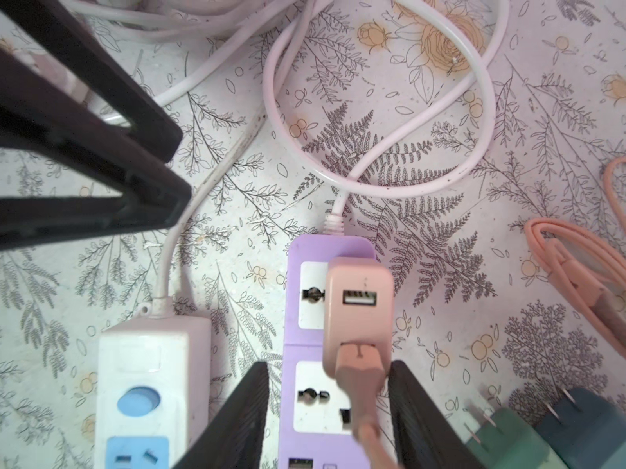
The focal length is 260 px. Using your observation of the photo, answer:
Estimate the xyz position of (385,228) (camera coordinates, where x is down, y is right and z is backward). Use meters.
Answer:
(-0.004, 0.049, -0.174)

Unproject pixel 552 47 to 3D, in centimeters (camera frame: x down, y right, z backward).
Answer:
(-12.3, 16.9, -17.3)

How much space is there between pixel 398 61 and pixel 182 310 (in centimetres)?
21.7

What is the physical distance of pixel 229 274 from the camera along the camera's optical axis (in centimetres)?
17.9

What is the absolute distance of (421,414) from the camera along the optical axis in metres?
0.067

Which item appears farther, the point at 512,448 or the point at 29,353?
the point at 29,353

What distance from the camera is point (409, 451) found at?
0.076 metres

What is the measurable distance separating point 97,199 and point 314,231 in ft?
0.394

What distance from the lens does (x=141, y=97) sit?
8.7 centimetres

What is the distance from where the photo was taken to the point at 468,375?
166 mm

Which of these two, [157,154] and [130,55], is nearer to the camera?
[157,154]

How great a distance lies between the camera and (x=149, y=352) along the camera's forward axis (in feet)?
0.489

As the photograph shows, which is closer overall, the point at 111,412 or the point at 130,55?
the point at 111,412

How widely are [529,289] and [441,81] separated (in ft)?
0.475

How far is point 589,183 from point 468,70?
0.358 ft

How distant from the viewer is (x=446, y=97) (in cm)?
16.9

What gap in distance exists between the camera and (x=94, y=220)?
71mm

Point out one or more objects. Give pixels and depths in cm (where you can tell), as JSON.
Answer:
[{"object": "pink cable", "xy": [357, 373]}, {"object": "purple power strip", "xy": [306, 251], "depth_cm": 14.6}, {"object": "pink USB charger block", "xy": [357, 309], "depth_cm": 9.7}]
